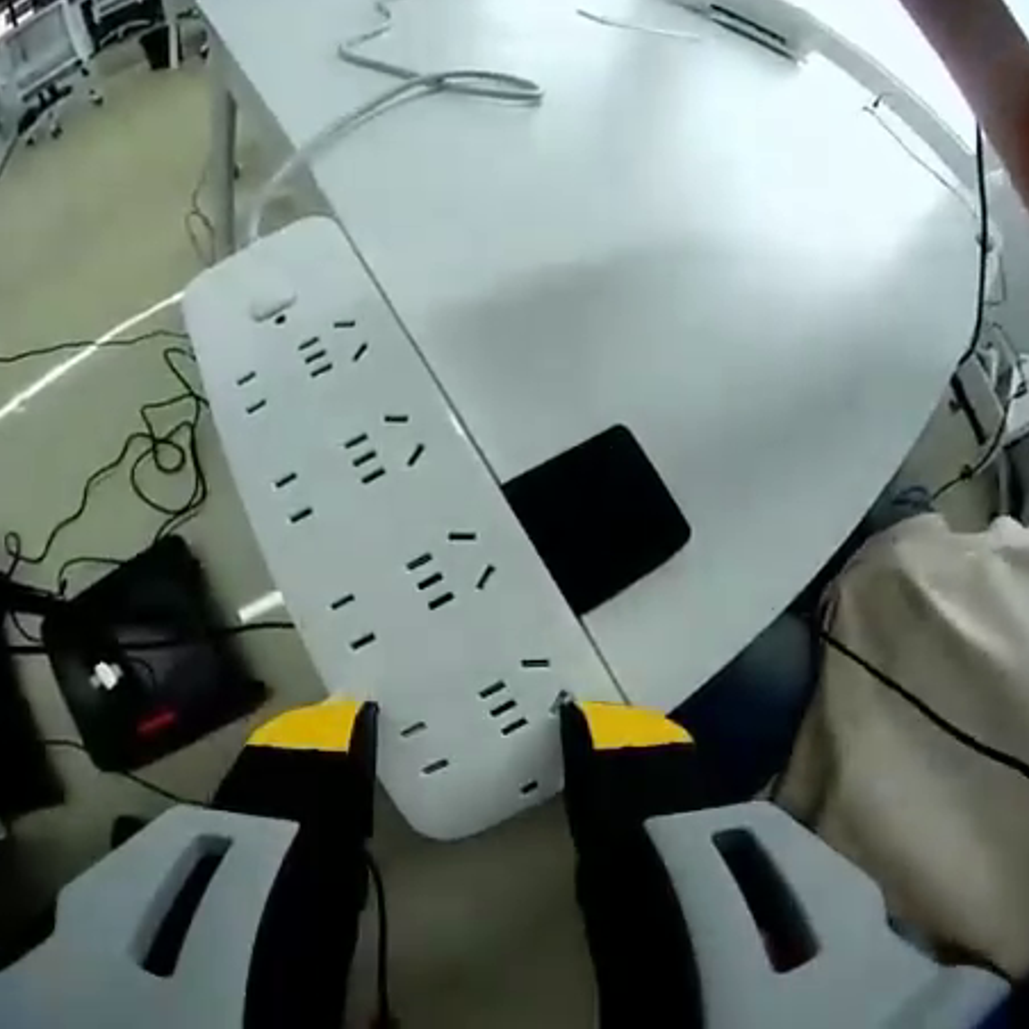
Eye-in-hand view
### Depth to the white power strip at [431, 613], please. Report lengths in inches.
The depth of the white power strip at [431, 613] is 5.1 inches.

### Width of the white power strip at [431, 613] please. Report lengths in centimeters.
The span of the white power strip at [431, 613] from edge to edge is 7.1 centimeters.

